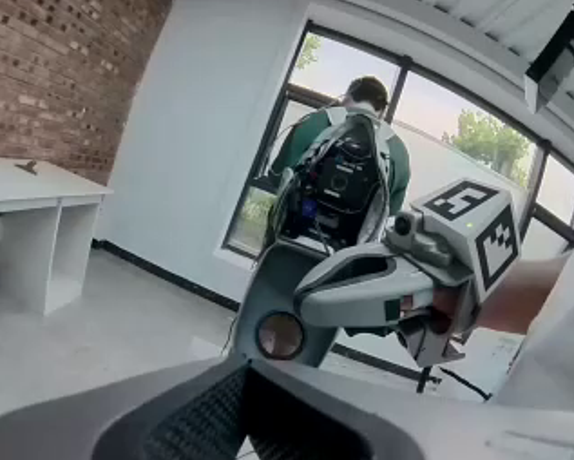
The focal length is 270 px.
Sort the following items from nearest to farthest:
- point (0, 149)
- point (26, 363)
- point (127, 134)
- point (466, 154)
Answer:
point (26, 363) → point (0, 149) → point (127, 134) → point (466, 154)

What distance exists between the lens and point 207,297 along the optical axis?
7.286ft

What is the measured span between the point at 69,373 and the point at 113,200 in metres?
1.599

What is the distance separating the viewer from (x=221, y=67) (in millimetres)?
1933

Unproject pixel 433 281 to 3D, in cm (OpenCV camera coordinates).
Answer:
(11.3, 3.9, 20.0)

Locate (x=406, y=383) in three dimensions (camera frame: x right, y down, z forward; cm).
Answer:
(113.2, 139.6, 229.8)

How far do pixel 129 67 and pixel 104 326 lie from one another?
6.279 feet

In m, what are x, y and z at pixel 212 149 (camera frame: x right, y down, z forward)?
(-0.569, -0.635, 2.031)

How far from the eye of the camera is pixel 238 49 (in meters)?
1.911

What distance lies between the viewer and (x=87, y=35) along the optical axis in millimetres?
1212

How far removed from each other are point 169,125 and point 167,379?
2.306 metres

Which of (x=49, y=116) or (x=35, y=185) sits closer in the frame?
(x=35, y=185)

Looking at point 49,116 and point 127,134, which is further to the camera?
point 127,134

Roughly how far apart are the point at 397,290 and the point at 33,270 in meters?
1.641

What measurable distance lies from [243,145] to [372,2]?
5.020 ft

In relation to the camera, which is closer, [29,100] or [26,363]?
[26,363]

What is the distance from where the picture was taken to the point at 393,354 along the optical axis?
2415 mm

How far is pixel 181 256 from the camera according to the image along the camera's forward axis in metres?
2.173

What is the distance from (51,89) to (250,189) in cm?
162.6

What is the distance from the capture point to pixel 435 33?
1.796 metres

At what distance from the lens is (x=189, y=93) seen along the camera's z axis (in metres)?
1.962

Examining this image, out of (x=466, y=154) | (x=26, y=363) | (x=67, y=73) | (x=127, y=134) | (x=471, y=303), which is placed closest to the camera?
(x=471, y=303)

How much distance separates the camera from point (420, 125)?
225.0 cm
